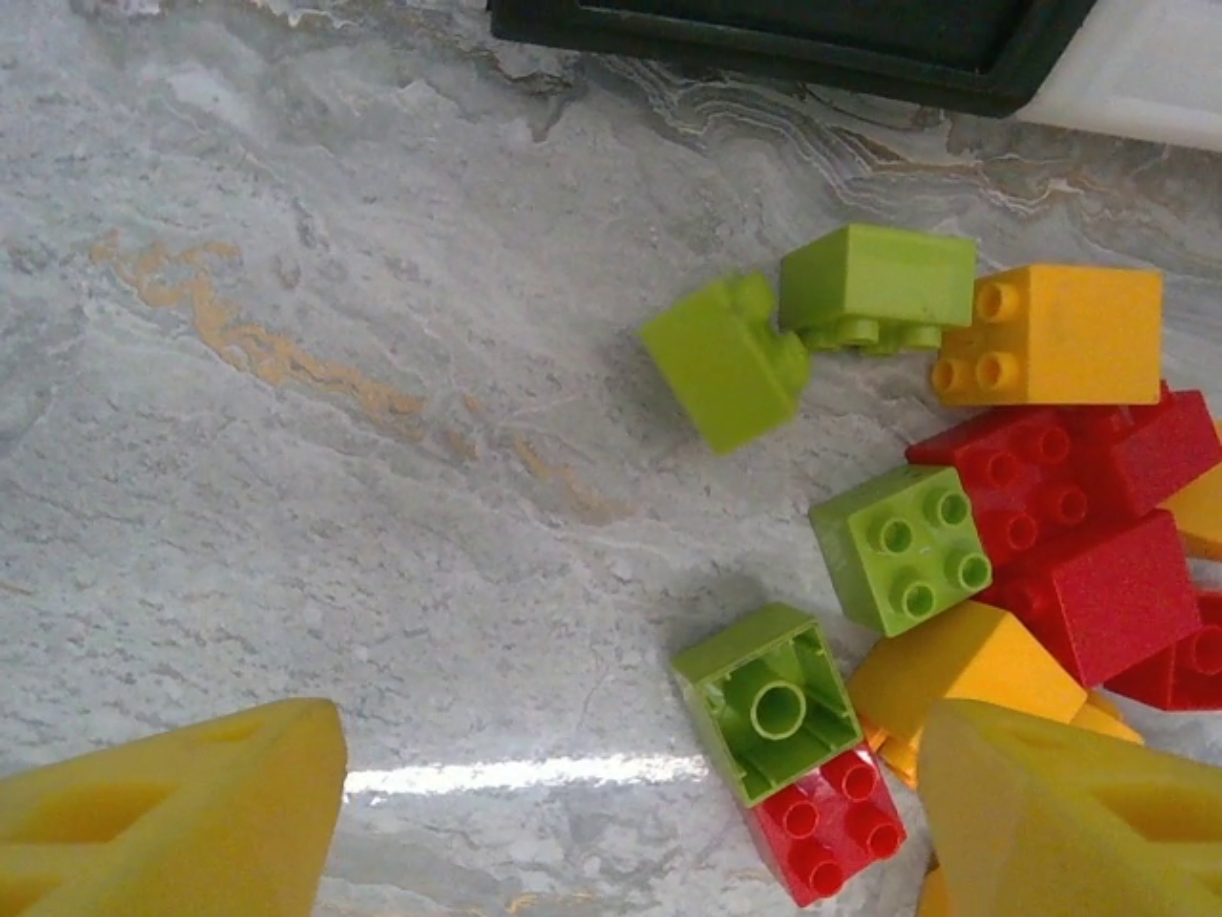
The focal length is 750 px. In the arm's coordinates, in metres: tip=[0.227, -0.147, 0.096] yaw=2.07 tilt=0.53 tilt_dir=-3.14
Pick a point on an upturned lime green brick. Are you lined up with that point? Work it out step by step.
Upturned lime green brick: pixel (774, 698)
Where the gripper would land: (535, 615)
Error right in the picture: about 0.052 m
Error up in the picture: about -0.019 m
Picture right, in the arm's axes = (cos(yaw), sin(yaw)) = (cos(2.07), sin(2.07)) = (-0.479, 0.878)
Picture up, in the arm's axes = (-sin(yaw), cos(yaw)) = (-0.878, -0.479)
Move = error right * picture right + error up * picture up = 0.052 * (-0.479, 0.878) + (-0.019) * (-0.878, -0.479) = (-0.008, 0.055) m
Goal = tip + move = (0.227, -0.147) + (-0.008, 0.055) = (0.219, -0.092) m
Distance to move = sqrt((-0.008)^2 + 0.055^2) = 0.056 m
Lined up (within 0.02 m)? 0.056 >= 0.02, so no
